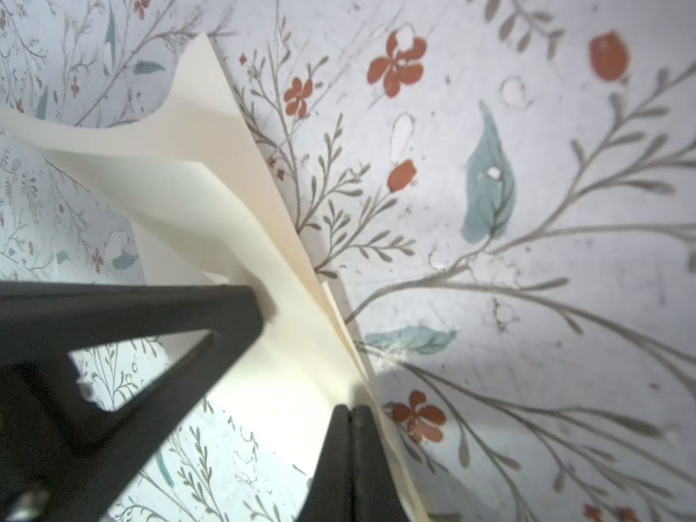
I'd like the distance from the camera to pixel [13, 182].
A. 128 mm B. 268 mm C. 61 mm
B
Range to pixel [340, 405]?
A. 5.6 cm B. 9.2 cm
B
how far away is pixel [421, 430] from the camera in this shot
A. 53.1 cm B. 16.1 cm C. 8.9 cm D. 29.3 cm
C
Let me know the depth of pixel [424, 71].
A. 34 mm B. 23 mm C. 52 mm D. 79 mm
D
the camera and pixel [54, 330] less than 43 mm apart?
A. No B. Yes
A
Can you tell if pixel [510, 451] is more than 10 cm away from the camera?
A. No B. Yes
A
